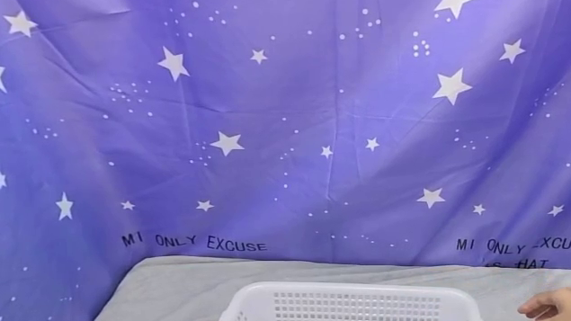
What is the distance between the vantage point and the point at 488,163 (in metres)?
0.616

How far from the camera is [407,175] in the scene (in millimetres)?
631

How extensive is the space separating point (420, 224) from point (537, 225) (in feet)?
0.680

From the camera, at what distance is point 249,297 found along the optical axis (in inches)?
24.08

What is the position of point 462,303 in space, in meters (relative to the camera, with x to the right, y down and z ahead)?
(0.243, 0.220, 0.530)

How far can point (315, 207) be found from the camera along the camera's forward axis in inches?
27.63

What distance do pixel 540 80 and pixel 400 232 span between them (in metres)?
0.348

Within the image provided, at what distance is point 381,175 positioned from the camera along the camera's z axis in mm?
635

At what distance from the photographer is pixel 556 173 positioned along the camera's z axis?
1.933ft

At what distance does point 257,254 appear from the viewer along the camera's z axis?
0.799 m

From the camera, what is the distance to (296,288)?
0.619 metres

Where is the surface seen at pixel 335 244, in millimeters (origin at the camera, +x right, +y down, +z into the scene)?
(87, 170, 760)

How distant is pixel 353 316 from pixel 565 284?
1.262ft

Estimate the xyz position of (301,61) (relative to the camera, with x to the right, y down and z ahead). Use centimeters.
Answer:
(2.5, -14.7, 61.0)

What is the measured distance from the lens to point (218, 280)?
78.5 centimetres
